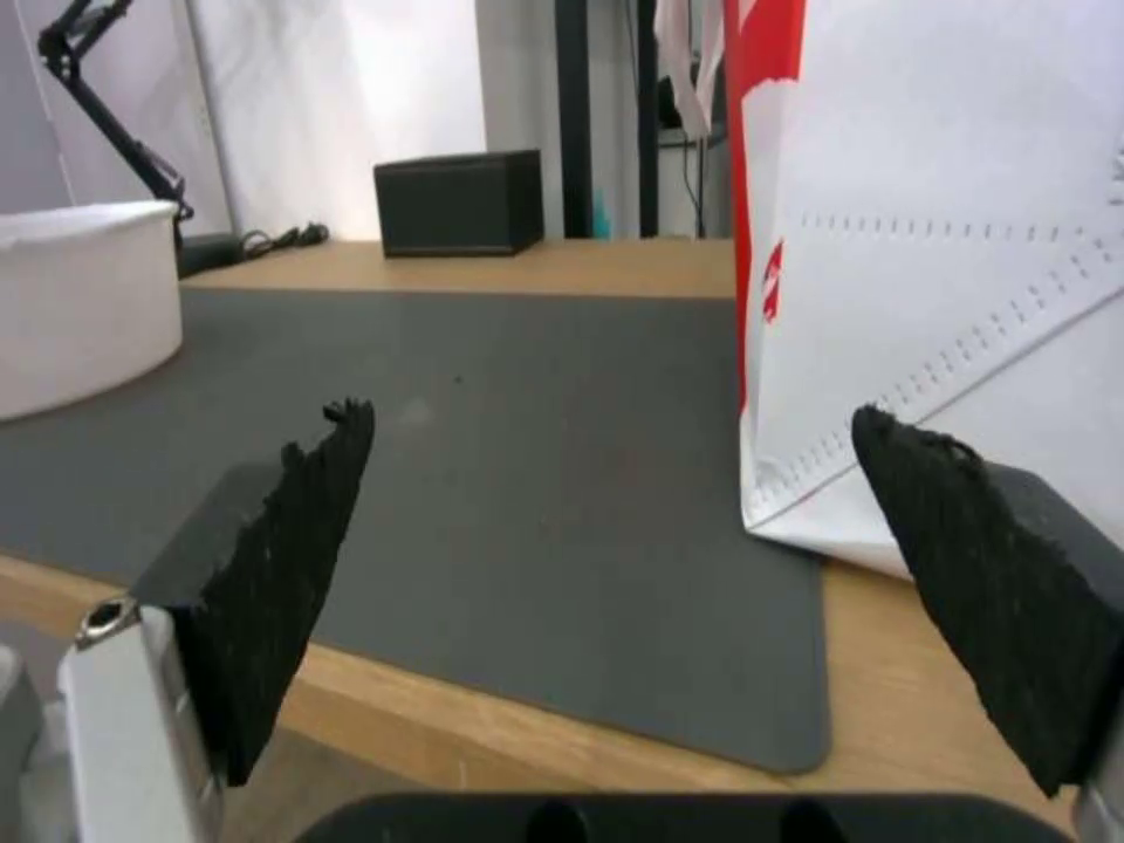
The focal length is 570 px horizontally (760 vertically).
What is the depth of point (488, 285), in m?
0.651
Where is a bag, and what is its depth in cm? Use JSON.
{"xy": [926, 148], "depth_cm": 17.4}
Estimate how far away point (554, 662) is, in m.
0.206
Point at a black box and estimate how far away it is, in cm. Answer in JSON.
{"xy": [458, 203], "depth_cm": 75.1}
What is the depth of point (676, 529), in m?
0.265
